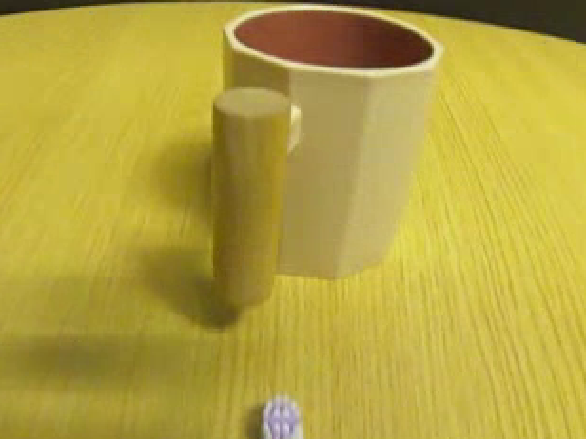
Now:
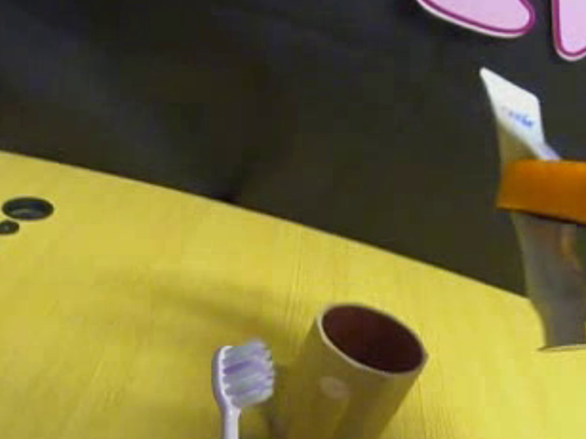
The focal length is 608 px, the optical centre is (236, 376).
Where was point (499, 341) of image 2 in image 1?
[566, 90]
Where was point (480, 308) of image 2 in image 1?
[526, 54]
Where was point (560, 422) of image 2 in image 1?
out of view
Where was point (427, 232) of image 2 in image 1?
out of view
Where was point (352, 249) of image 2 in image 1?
hidden
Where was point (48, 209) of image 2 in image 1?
out of view
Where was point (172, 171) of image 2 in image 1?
out of view
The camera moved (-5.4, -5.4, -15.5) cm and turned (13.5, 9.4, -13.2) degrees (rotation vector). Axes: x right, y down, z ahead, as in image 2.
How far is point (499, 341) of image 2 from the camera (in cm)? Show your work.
Same point in image 1: (566, 90)
Lens distortion: too large to triangulate
Depth: about 61.3 cm
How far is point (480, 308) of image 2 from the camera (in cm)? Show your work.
Same point in image 1: (526, 54)
Lens distortion: too large to triangulate
Depth: about 65.7 cm
